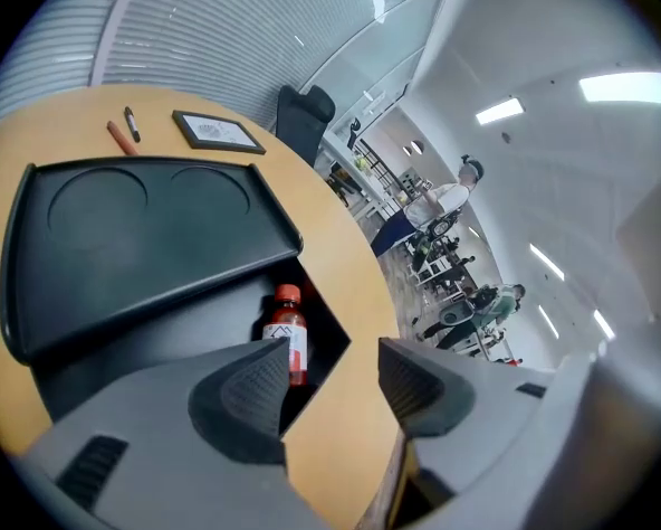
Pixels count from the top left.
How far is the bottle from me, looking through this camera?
15.2 centimeters.

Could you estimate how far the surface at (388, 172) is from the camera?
351.8 centimeters, roughly.

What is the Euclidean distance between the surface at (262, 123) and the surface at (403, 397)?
My estimate is 132.0 centimeters.

